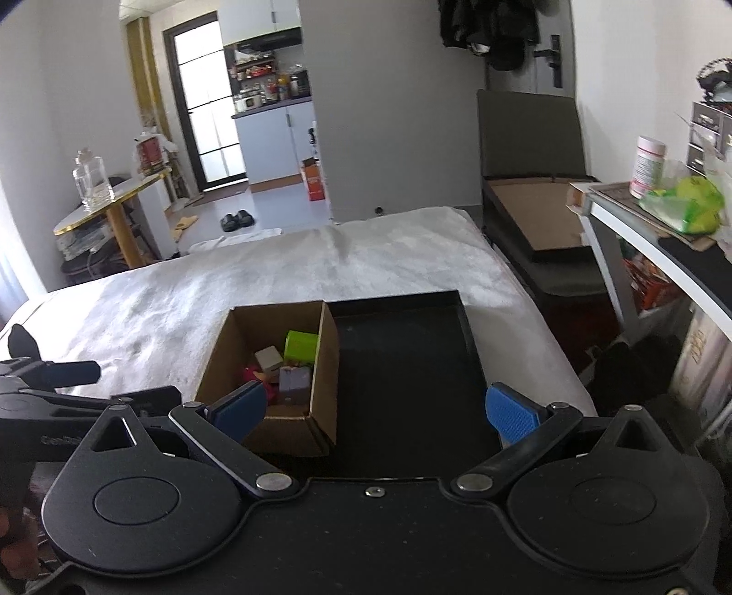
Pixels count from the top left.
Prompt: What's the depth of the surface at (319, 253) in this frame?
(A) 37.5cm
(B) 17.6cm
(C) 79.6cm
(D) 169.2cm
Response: C

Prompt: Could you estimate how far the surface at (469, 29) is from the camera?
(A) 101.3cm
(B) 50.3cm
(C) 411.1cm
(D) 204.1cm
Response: A

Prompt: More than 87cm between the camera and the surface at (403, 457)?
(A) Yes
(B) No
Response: B

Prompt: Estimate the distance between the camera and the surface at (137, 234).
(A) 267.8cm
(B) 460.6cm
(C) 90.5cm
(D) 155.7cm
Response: D

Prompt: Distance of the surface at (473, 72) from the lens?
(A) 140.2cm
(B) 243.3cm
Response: A

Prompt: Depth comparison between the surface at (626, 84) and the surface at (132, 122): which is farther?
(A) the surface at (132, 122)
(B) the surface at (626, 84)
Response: A

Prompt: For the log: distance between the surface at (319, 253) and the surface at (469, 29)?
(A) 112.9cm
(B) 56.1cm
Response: A

